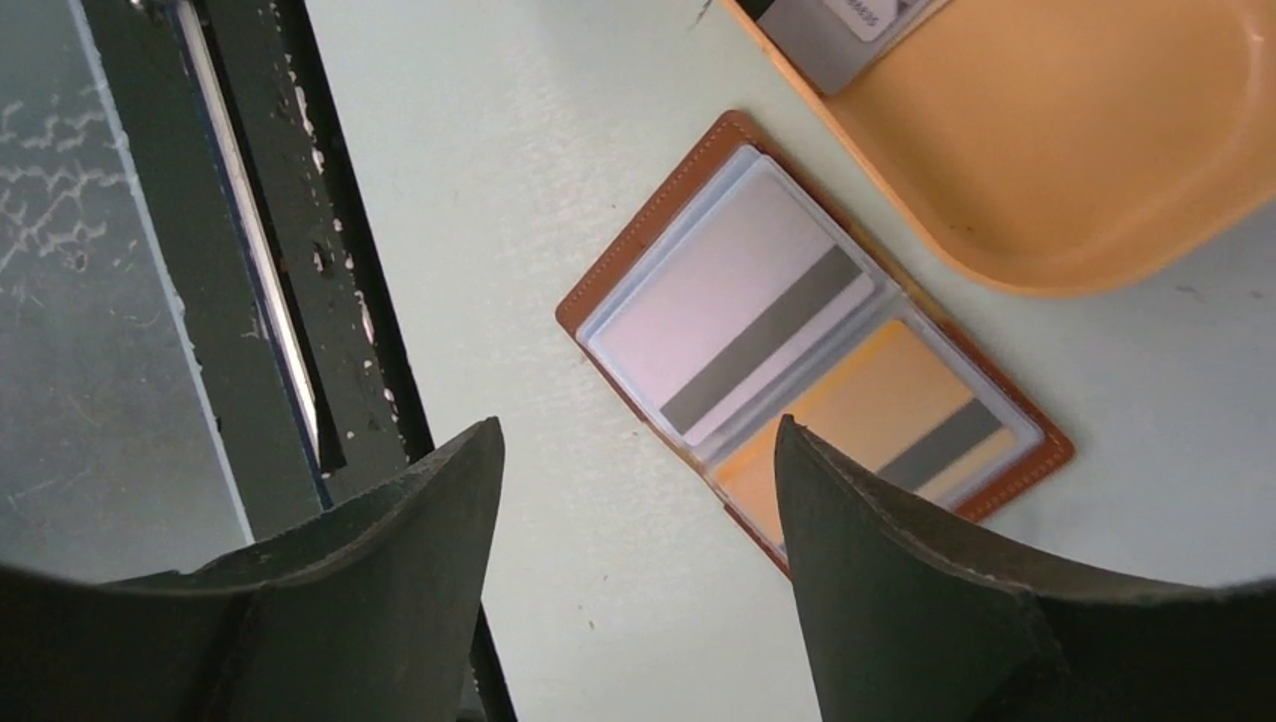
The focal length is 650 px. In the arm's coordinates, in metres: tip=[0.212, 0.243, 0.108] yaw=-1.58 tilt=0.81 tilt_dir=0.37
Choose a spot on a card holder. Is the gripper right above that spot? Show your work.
Card holder: pixel (747, 316)
Going straight down, the gripper lands at: (726, 374)
Gap right in the picture ~ 0.007 m
Gap up in the picture ~ 0.021 m
Picture right, in the arm's axes = (cos(yaw), sin(yaw)) = (cos(-1.58), sin(-1.58)) = (-0.009, -1.000)
Picture up, in the arm's axes = (-sin(yaw), cos(yaw)) = (1.000, -0.009)
Move = gap right * picture right + gap up * picture up = 0.007 * (-0.009, -1.000) + 0.021 * (1.000, -0.009) = (0.021, -0.007) m
Goal = tip + move = (0.212, 0.243) + (0.021, -0.007) = (0.233, 0.236) m
Distance to move = sqrt(0.021**2 + (-0.007)**2) = 0.022 m
Lined up (within 0.02 m)? 0.022 >= 0.02, so no
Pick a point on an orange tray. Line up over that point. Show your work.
Orange tray: pixel (1057, 127)
Going straight down, the gripper lands at: (726, 374)
Gap right in the picture ~ 0.096 m
Gap up in the picture ~ 0.079 m
Picture right, in the arm's axes = (cos(yaw), sin(yaw)) = (cos(-1.58), sin(-1.58)) = (-0.009, -1.000)
Picture up, in the arm's axes = (-sin(yaw), cos(yaw)) = (1.000, -0.009)
Move = gap right * picture right + gap up * picture up = 0.096 * (-0.009, -1.000) + 0.079 * (1.000, -0.009) = (0.078, -0.097) m
Goal = tip + move = (0.212, 0.243) + (0.078, -0.097) = (0.290, 0.146) m
Distance to move = sqrt(0.078**2 + (-0.097)**2) = 0.124 m
Lined up before moving (within 0.02 m)? 0.124 >= 0.02, so no
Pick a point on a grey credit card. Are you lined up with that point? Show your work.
Grey credit card: pixel (835, 33)
Going straight down, the gripper lands at: (726, 374)
Gap right in the picture ~ 0.033 m
Gap up in the picture ~ 0.110 m
Picture right, in the arm's axes = (cos(yaw), sin(yaw)) = (cos(-1.58), sin(-1.58)) = (-0.009, -1.000)
Picture up, in the arm's axes = (-sin(yaw), cos(yaw)) = (1.000, -0.009)
Move = gap right * picture right + gap up * picture up = 0.033 * (-0.009, -1.000) + 0.110 * (1.000, -0.009) = (0.110, -0.034) m
Goal = tip + move = (0.212, 0.243) + (0.110, -0.034) = (0.322, 0.209) m
Distance to move = sqrt(0.110**2 + (-0.034)**2) = 0.115 m
Lined up (within 0.02 m)? 0.115 >= 0.02, so no
